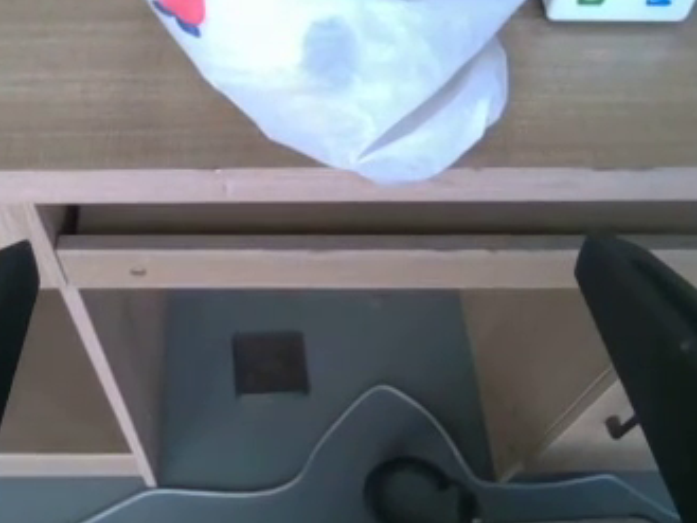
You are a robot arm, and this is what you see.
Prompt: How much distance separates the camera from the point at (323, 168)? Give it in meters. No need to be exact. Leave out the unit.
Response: 0.41

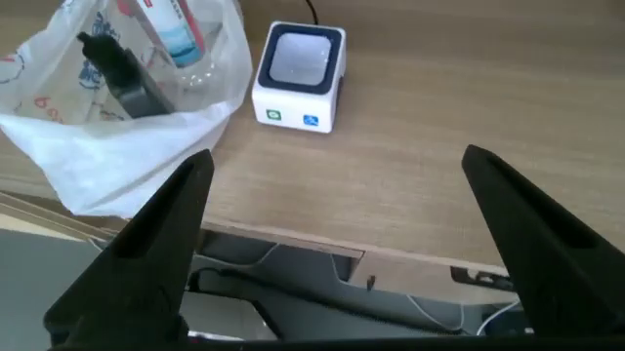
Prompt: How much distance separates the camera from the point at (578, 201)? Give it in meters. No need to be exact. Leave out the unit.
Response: 0.36

